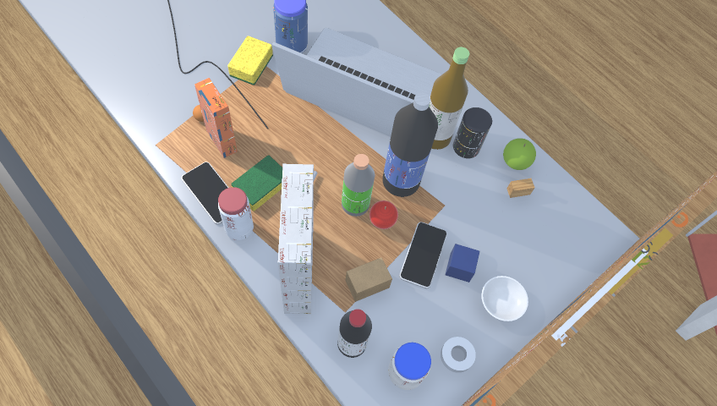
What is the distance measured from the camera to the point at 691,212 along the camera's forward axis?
2.805 feet

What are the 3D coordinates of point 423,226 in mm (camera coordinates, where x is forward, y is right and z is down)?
(1404, 143, 52)

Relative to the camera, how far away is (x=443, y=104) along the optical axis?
1354mm

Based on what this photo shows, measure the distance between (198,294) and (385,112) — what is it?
3.611ft

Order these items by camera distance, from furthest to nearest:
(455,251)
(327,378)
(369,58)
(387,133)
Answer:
(369,58), (387,133), (455,251), (327,378)

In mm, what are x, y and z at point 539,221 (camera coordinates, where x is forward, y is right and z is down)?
(1439, 412, 41)

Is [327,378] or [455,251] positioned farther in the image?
[455,251]

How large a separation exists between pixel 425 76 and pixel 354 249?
0.503 metres

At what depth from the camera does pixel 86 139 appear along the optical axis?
2.417m

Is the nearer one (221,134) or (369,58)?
(221,134)

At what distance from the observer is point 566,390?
2.103 meters

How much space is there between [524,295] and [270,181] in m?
0.598

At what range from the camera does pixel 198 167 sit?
1.434m

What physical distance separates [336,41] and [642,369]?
151.1 cm

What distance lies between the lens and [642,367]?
2155 millimetres

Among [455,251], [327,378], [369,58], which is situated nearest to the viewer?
[327,378]

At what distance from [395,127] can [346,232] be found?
277mm

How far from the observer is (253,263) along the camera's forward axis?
4.419ft

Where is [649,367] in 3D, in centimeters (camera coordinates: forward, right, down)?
(215.7, 99.2, 56.0)

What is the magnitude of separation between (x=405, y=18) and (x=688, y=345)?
1724 mm

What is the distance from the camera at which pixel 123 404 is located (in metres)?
1.989

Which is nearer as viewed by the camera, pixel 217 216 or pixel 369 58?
pixel 217 216

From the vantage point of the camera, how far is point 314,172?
1438mm
